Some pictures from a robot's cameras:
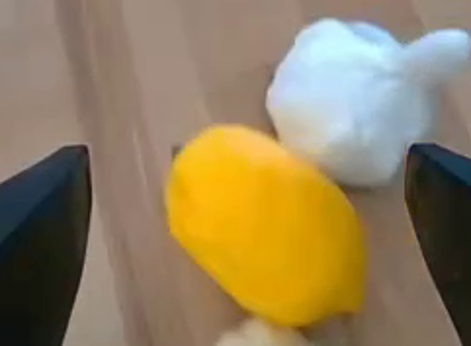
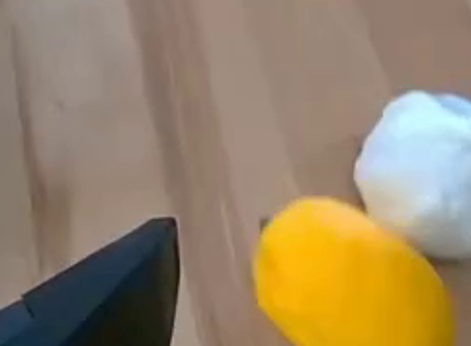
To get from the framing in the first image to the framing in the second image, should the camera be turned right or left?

Left

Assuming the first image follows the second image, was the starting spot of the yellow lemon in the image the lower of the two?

Yes

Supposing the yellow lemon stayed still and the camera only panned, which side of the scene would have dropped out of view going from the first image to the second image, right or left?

Right

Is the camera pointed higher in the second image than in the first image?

Yes

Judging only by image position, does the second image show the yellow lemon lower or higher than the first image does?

Lower

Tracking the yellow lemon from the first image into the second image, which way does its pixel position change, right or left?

Right

